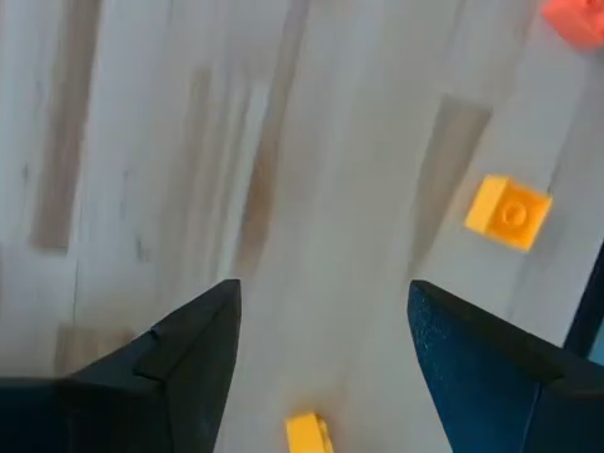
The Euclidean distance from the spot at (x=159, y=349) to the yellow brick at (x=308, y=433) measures 0.217 m.
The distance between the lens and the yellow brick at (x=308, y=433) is 0.252 m.
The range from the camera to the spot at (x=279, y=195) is 0.231 m.
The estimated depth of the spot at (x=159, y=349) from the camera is 0.066 m.
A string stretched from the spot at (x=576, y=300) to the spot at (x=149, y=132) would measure 0.291 m.
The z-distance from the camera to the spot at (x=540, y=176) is 0.252 m.
